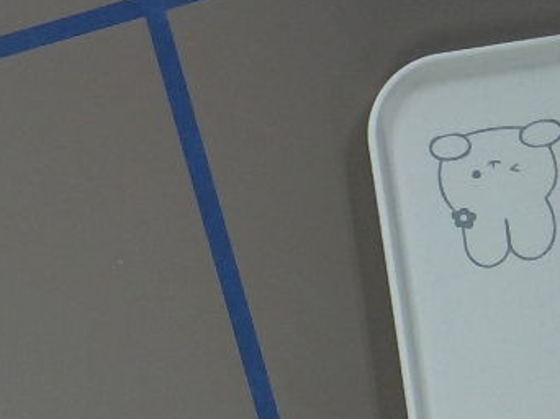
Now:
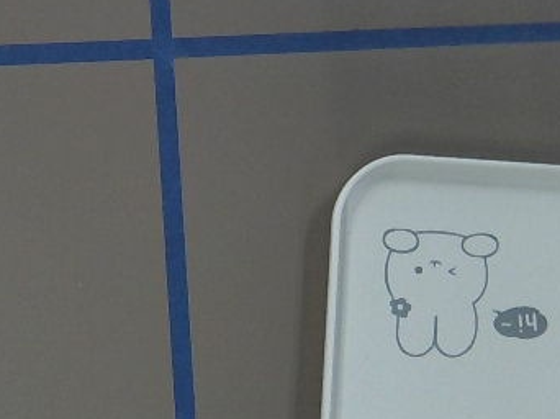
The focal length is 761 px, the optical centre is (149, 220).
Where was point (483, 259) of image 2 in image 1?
[548, 147]
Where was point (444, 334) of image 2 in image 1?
[519, 237]
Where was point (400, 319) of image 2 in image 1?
[466, 231]
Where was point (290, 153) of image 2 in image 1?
[310, 80]
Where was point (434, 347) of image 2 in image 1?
[511, 253]
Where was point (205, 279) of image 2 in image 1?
[247, 230]
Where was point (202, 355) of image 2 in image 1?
[260, 309]
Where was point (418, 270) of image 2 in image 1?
[476, 175]
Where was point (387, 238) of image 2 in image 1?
[434, 147]
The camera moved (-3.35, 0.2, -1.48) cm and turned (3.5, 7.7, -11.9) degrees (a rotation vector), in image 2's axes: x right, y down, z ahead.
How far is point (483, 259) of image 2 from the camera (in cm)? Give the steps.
In image 1: (548, 147)
Lens distortion: small
With the camera's turn undone = (548, 147) rotated by (-3.5, -7.7, 11.9) degrees = (427, 265)
Shift in x = 427 − 483 = -56 px
Pixels from centre = 427 − 149 = 278 px
Depth = (focal length × move right − pixels from centre × move ahead) / shift = (761 × (-3.35) − 278 × (-1.48)) / (-56) = (-2549.35 − (-411.44)) / (-56) = -2137.91 / (-56) = 38.2 cm
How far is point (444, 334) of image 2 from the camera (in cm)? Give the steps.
In image 1: (519, 237)
Lens distortion: small
With the camera's turn undone = (519, 237) rotated by (-3.5, -7.7, 11.9) degrees = (387, 343)
Shift in x = 387 − 444 = -57 px
Pixels from centre = 387 − 149 = 238 px
Depth = (focal length × move right − pixels from centre × move ahead) / shift = (761 × (-3.35) − 238 × (-1.48)) / (-57) = (-2549.35 − (-352.24)) / (-57) = -2197.11 / (-57) = 38.5 cm
